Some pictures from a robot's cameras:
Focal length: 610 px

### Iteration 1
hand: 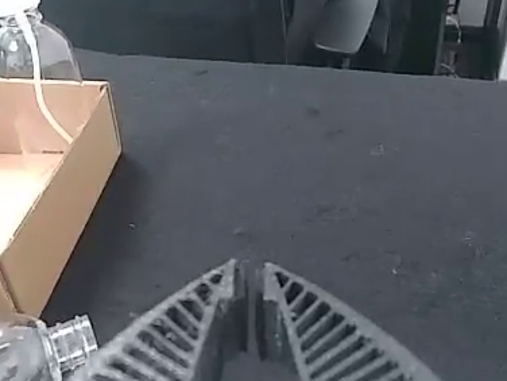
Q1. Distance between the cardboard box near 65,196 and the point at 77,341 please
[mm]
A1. 85 mm

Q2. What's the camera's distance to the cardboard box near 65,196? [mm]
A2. 310 mm


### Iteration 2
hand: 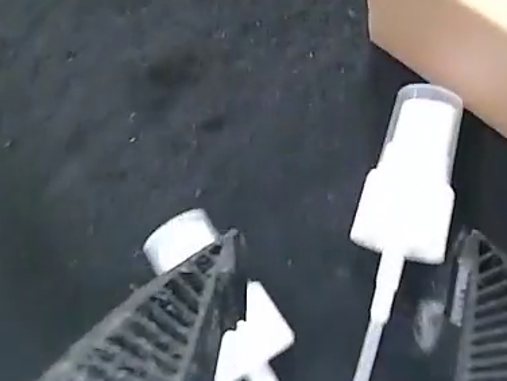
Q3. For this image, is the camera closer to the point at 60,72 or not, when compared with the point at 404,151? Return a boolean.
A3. False

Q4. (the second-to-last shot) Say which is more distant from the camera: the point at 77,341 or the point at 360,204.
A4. The point at 360,204

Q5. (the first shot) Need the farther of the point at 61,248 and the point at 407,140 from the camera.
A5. The point at 407,140

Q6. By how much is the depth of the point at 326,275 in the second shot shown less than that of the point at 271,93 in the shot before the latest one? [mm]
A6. 240 mm

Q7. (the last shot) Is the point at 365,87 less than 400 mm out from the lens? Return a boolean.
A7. True

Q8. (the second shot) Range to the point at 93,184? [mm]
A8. 198 mm

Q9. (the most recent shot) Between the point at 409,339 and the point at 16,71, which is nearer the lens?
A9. The point at 409,339

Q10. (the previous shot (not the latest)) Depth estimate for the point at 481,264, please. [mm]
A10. 284 mm

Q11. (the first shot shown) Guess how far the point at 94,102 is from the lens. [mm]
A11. 345 mm

